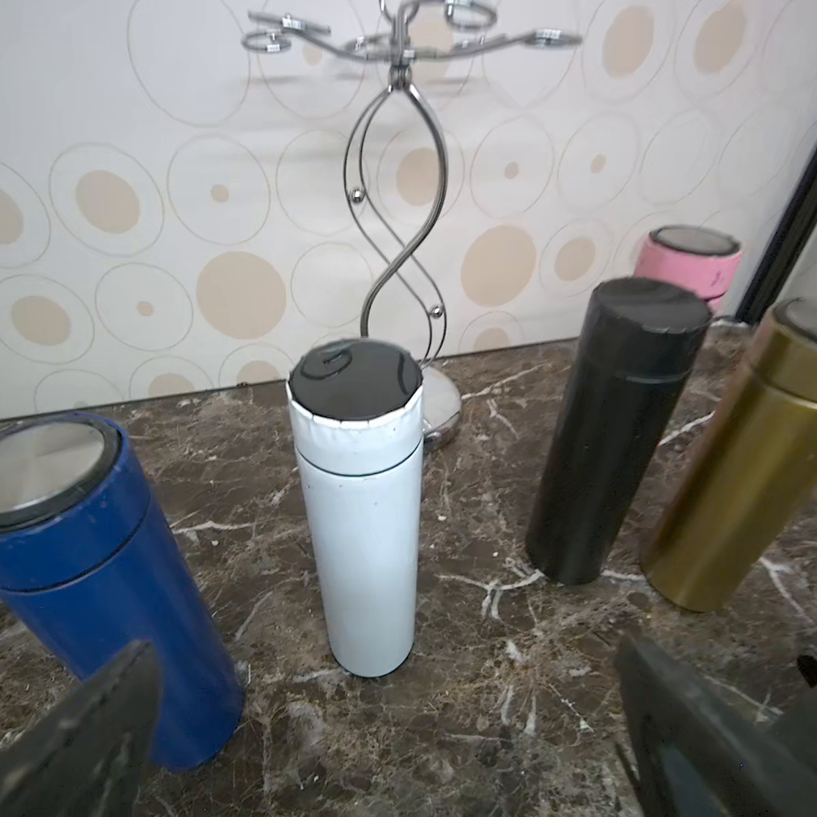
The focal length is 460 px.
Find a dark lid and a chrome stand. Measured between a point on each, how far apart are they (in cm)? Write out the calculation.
Dark lid: pixel (354, 378), depth ≈ 20.5 cm
Chrome stand: pixel (440, 395), depth ≈ 53.0 cm
Difference across the image ≈ 7.6 cm
Depth difference = 53.0 − 20.5 = 32.5 cm
Straight-line distance = √(difference across the image² + depth difference²) = √(7.6² + 32.5²) = 33.4 cm
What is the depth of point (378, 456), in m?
0.195
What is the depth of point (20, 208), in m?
0.457
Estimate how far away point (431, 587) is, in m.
0.375
